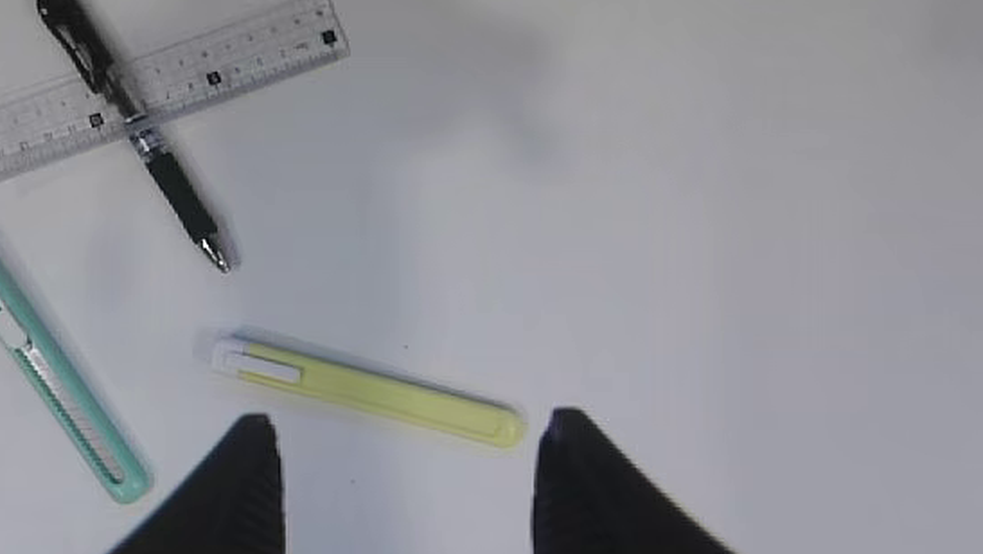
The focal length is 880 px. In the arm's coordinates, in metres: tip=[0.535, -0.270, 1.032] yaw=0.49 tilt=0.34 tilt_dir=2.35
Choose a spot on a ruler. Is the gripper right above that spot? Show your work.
Ruler: at (26, 132)
Where the gripper would land: (452, 256)
Offset right in the image: about -0.170 m
Offset up in the image: about 0.050 m
Image right, in the arm's axes = (cos(yaw), sin(yaw)) = (cos(0.49), sin(0.49)) = (0.882, 0.471)
Image up, in the arm's axes = (-sin(yaw), cos(yaw)) = (-0.471, 0.882)
Move = offset right * image right + offset up * image up = -0.170 * (0.882, 0.471) + 0.050 * (-0.471, 0.882) = (-0.173, -0.036) m
Target = tip + move = (0.535, -0.270) + (-0.173, -0.036) = (0.362, -0.306) m
Length of the move = sqrt((-0.173)^2 + (-0.036)^2) = 0.177 m
Lined up (within 0.02 m)? 0.177 >= 0.02, so no
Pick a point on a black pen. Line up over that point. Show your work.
Black pen: at (58, 8)
Where the gripper would land: (452, 256)
Offset right in the image: about -0.161 m
Offset up in the image: about 0.100 m
Image right, in the arm's axes = (cos(yaw), sin(yaw)) = (cos(0.49), sin(0.49)) = (0.882, 0.471)
Image up, in the arm's axes = (-sin(yaw), cos(yaw)) = (-0.471, 0.882)
Move = offset right * image right + offset up * image up = -0.161 * (0.882, 0.471) + 0.100 * (-0.471, 0.882) = (-0.189, 0.012) m
Target = tip + move = (0.535, -0.270) + (-0.189, 0.012) = (0.346, -0.258) m
Length of the move = sqrt((-0.189)^2 + 0.012^2) = 0.189 m
Lined up to begin with (within 0.02 m)? 0.189 >= 0.02, so no
